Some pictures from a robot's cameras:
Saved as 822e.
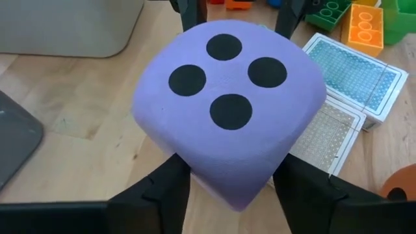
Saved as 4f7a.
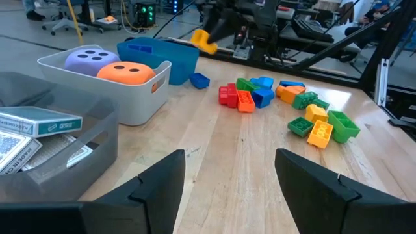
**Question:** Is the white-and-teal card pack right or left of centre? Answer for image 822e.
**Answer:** right

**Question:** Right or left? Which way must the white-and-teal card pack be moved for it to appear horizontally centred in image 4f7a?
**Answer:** right

